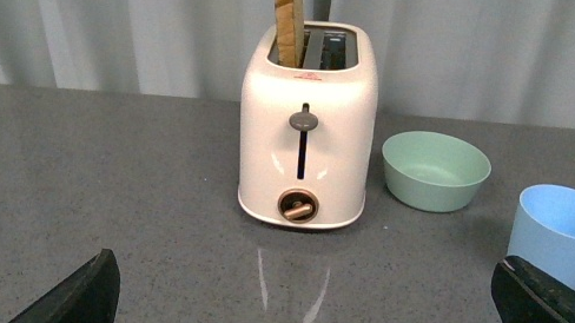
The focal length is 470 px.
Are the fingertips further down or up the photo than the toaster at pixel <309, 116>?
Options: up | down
down

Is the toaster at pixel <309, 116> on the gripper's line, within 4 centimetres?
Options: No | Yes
No

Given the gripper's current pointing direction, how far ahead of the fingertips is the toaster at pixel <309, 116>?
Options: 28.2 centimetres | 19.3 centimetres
28.2 centimetres

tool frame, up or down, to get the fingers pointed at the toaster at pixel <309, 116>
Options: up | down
down

